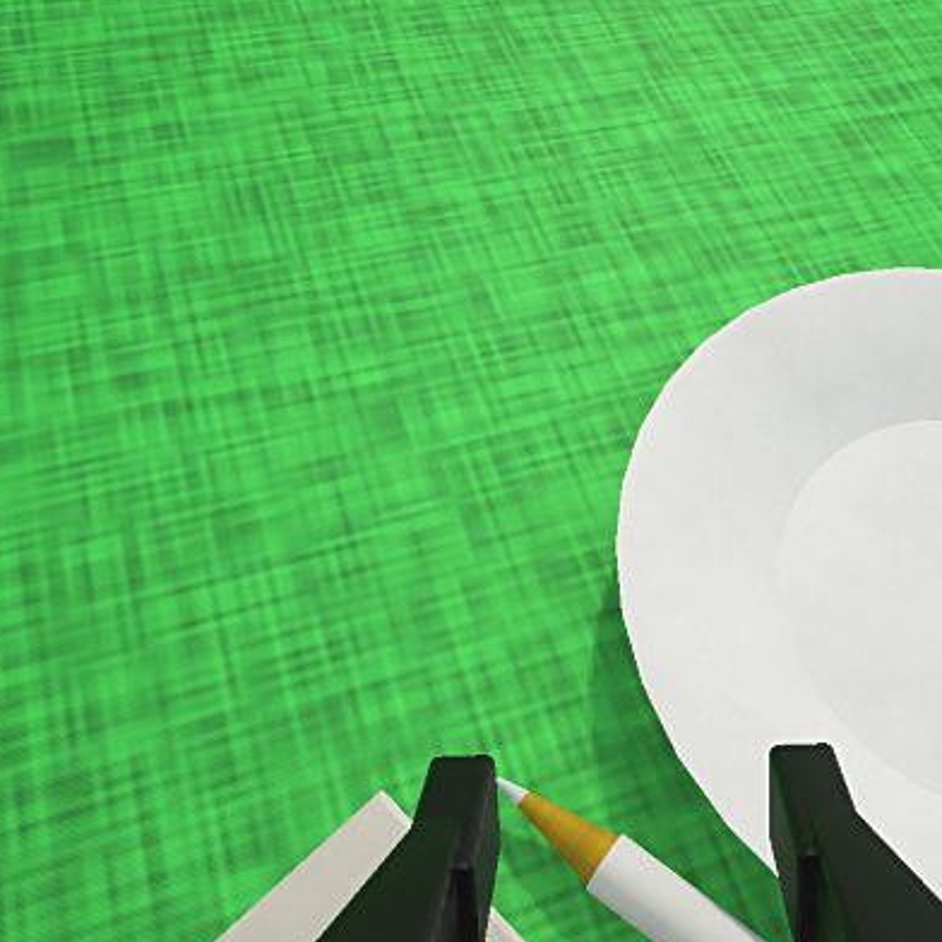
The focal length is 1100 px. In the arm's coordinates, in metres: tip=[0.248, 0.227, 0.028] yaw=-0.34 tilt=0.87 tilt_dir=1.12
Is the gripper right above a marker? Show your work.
Marker: at (678, 919)
Spot straight below the gripper: (587, 916)
Offset right in the image ≈ 0.017 m
Offset up in the image ≈ -0.003 m
Image right, in the arm's axes = (cos(yaw), sin(yaw)) = (cos(-0.34), sin(-0.34)) = (0.943, -0.333)
Image up, in the arm's axes = (-sin(yaw), cos(yaw)) = (0.333, 0.943)
Move = offset right × image right + offset up × image up = 0.017 × (0.943, -0.333) + (-0.003) × (0.333, 0.943) = (0.015, -0.008) m
Goal = tip + move = (0.248, 0.227) + (0.015, -0.008) = (0.263, 0.219) m
Length of the move = √(0.015² + (-0.008)²) = 0.017 m
Lined up (within 0.02 m)? 0.017 < 0.02, so yes
